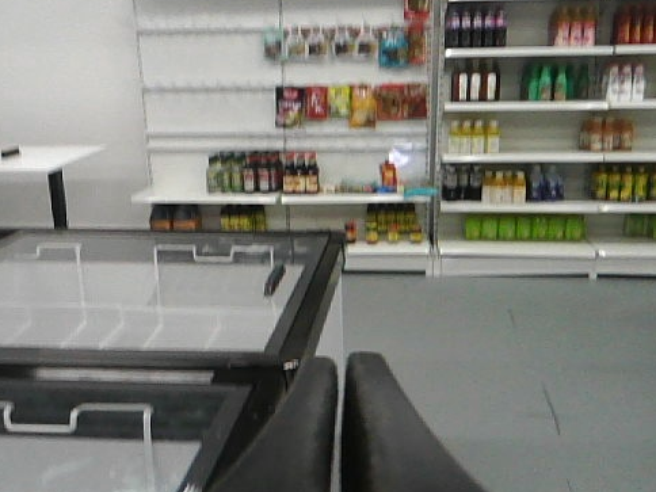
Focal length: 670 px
camera-nearest of the spot at pixel (202,132) and the spot at pixel (446,4): the spot at pixel (446,4)
the spot at pixel (618,403) vs the spot at pixel (591,311) nearer: the spot at pixel (618,403)
farther one between the spot at pixel (3,393) and the spot at pixel (198,449): the spot at pixel (3,393)
distance between the spot at pixel (591,311) and the spot at pixel (3,393): 302 cm
the spot at pixel (479,446) camera distance: 229 cm
the spot at pixel (202,132) / the spot at pixel (446,4) distance: 171 cm
the spot at pixel (618,403) to the spot at pixel (479,446) dist: 65 cm
